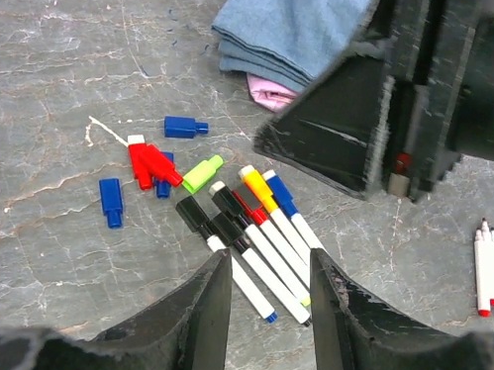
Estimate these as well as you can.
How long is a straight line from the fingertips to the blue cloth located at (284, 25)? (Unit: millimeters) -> 258 mm
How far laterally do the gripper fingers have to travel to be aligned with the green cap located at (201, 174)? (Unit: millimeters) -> Left by 52 mm
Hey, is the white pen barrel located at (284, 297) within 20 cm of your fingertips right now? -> Yes
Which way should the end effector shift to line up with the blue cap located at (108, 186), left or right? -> Left
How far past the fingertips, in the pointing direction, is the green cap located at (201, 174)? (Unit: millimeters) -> 121 mm
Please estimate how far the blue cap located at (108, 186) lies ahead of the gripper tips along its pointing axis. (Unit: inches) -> 3.8 in
